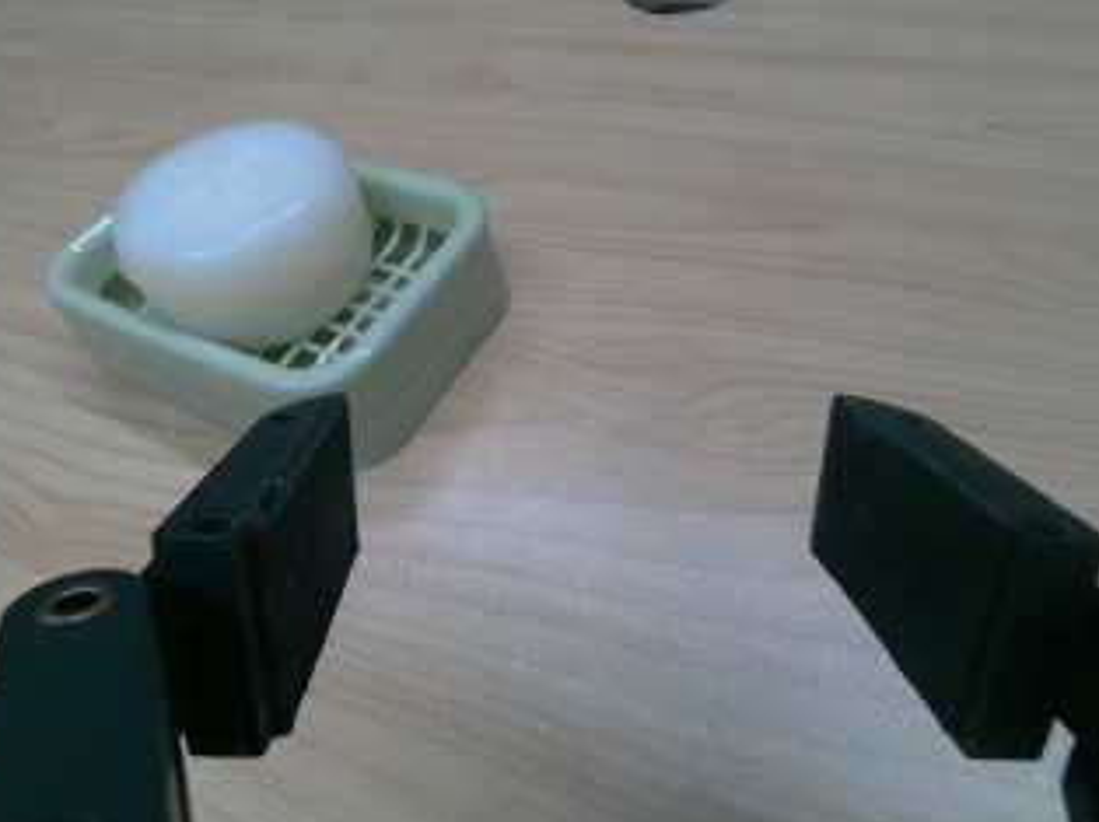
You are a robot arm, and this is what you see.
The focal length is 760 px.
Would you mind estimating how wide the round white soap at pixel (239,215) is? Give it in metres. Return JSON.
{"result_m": 0.06}
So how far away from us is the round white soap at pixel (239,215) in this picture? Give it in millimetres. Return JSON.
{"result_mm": 188}
